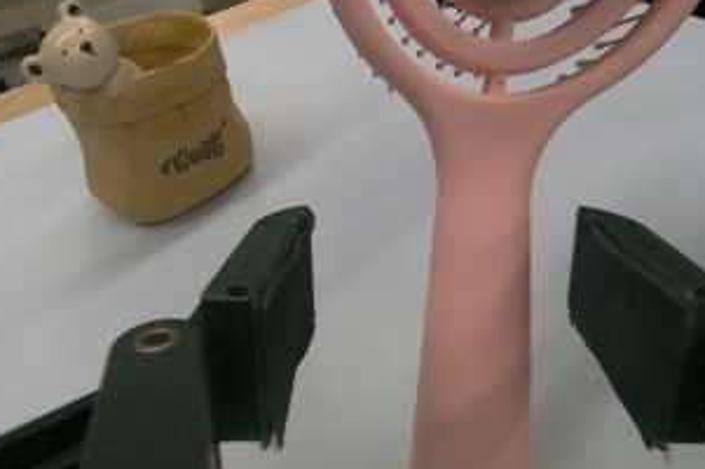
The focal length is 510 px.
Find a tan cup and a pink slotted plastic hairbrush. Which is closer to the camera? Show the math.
Tan cup: pixel (162, 134), depth ≈ 23.0 cm
Pink slotted plastic hairbrush: pixel (493, 123), depth ≈ 10.1 cm
Compare the depths: 10.1 < 23.0
Closer: pink slotted plastic hairbrush
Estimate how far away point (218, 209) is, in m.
0.266
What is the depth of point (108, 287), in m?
0.232
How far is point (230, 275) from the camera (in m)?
0.077
